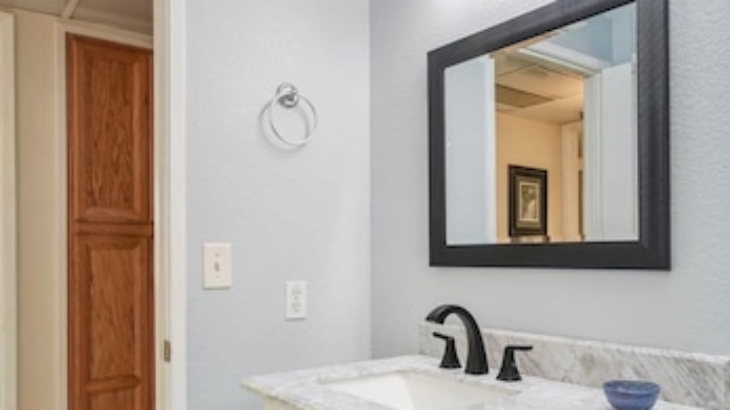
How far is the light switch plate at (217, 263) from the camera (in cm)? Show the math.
Edges: (217, 242), (217, 290)
Real size ≈ 13.2 cm
Size in pixels = 290 − 242 = 48 px
Focal length ≈ 630 px
Distance from the camera = focal length × real size / size in pixels = 630 × 13.2 / 48 = 173.2 cm
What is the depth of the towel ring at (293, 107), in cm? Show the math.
Edges: (289, 82), (289, 151)
Real size ≈ 20.8 cm
Size in pixels = 151 − 82 = 69 px
Distance from the camera = focal length × real size / size in pixels = 630 × 20.8 / 69 = 189.9 cm
